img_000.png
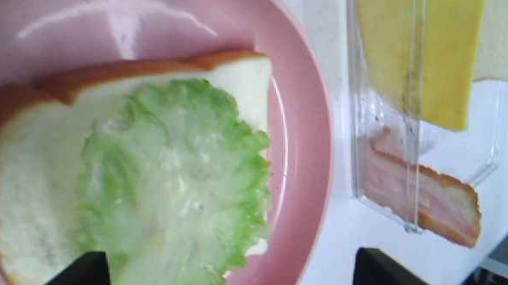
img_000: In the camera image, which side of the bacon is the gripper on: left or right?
left

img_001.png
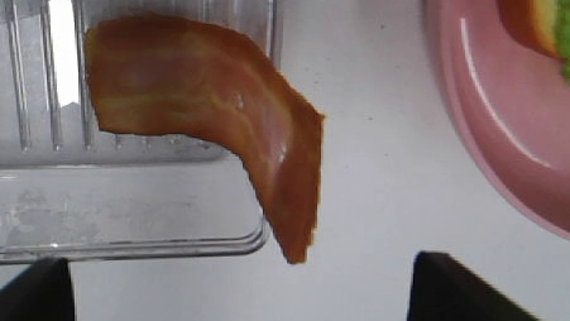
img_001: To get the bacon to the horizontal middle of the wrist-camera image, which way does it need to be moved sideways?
right

